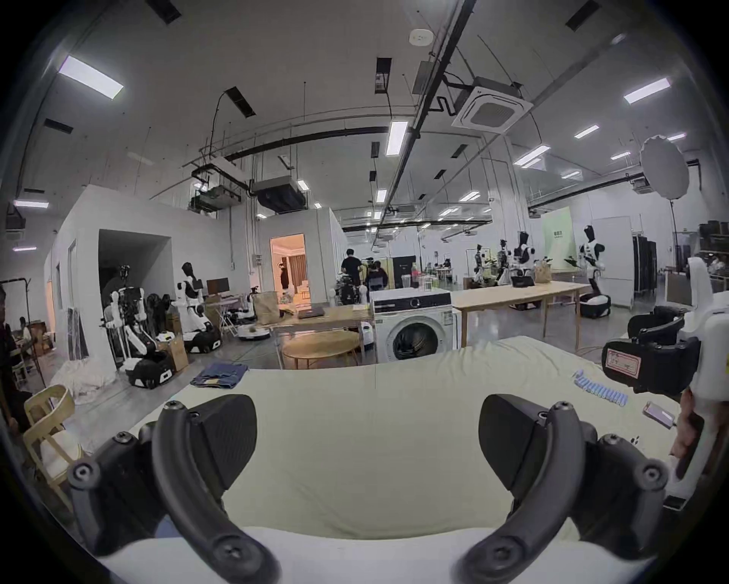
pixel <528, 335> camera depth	2.44m
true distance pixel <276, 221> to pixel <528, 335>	6.85m
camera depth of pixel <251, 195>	5.15m
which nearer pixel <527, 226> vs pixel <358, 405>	pixel <358, 405>
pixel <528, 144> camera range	4.76m
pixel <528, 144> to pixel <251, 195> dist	9.04m
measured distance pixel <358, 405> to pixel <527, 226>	7.23m
